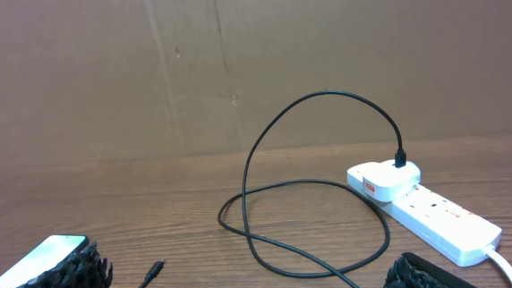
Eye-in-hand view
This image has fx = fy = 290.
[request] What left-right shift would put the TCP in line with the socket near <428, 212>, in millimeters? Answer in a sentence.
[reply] To line the gripper up with the socket near <428, 212>, it needs to move 204 millimeters right.
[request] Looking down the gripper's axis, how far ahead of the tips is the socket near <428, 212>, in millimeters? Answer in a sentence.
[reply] The fingertips would draw level with the socket near <428, 212> after a forward move of 215 millimeters.
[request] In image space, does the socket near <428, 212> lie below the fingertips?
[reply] No.
